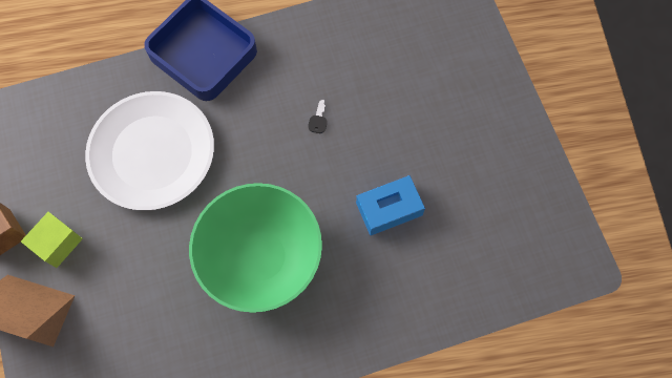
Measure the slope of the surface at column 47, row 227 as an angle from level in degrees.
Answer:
0
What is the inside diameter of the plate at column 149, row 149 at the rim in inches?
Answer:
5.1
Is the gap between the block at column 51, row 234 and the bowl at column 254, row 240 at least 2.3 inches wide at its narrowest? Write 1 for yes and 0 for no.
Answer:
1
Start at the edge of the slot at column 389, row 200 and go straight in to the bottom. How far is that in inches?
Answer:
0.3
